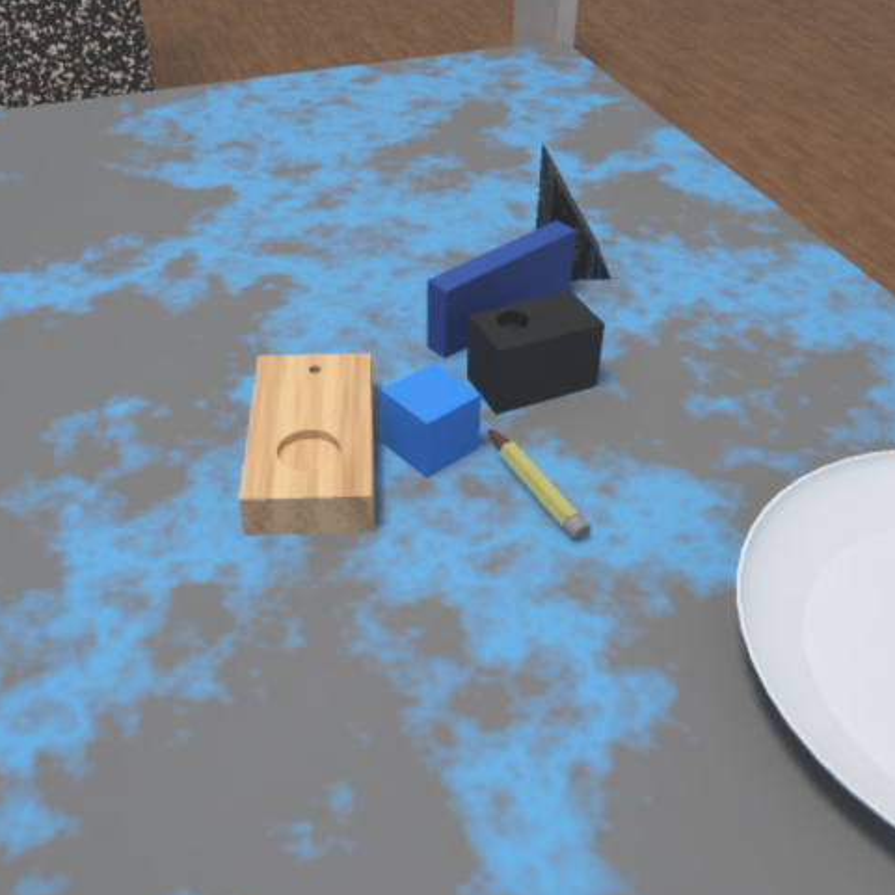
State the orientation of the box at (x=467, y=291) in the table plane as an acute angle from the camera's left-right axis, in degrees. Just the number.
42
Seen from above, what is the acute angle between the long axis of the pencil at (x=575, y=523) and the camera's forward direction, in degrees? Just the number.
29
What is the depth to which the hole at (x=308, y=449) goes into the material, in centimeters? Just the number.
0.6
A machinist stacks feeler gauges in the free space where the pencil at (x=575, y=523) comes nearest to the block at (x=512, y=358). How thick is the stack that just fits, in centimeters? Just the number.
1.5
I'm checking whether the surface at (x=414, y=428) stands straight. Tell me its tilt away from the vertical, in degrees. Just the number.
1
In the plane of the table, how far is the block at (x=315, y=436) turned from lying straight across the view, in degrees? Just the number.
87
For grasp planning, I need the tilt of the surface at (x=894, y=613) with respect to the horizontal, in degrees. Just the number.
0
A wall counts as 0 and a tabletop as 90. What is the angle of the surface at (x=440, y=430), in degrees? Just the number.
1
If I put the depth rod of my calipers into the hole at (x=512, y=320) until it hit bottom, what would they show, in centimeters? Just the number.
0.8
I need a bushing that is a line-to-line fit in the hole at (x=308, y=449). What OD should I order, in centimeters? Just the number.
2.9
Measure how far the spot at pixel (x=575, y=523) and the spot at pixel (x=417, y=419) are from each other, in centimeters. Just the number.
8.7
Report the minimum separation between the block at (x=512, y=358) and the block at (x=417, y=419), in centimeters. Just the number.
2.5
